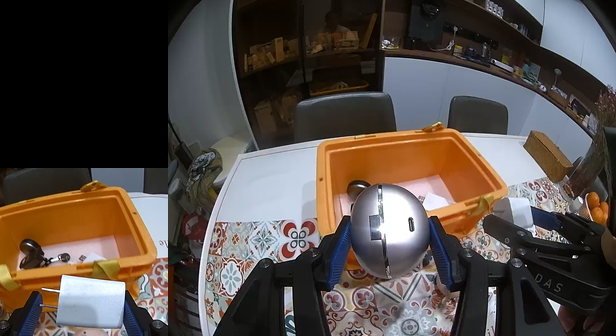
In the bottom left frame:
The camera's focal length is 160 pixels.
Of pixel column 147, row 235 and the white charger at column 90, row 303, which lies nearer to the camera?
white charger at column 90, row 303
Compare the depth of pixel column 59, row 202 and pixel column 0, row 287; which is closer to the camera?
pixel column 0, row 287
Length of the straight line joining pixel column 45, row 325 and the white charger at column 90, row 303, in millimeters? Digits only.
229
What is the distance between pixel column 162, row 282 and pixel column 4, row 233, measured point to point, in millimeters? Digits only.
374
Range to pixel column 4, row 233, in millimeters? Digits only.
320
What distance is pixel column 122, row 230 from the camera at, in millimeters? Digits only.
296
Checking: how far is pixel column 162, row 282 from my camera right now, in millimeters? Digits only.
311
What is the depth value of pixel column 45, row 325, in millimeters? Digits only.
281
